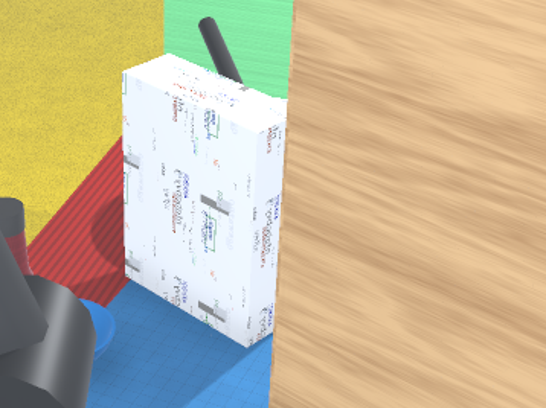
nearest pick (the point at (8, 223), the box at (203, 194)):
the point at (8, 223)
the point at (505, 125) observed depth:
79.9 cm
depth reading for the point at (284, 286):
98.5 cm
